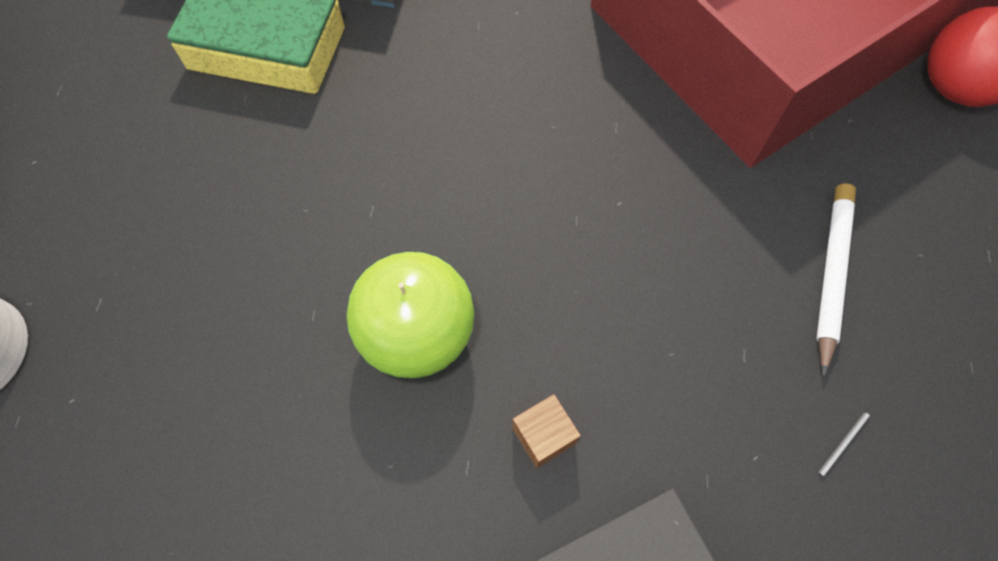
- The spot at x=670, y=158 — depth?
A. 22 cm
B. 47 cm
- B
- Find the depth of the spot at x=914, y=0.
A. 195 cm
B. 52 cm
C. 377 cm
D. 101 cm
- B
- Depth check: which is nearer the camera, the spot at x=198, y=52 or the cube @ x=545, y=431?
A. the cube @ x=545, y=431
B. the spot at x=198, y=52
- A
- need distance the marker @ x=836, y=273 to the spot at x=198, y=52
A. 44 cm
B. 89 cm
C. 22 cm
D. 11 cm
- A
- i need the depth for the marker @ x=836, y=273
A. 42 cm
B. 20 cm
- A
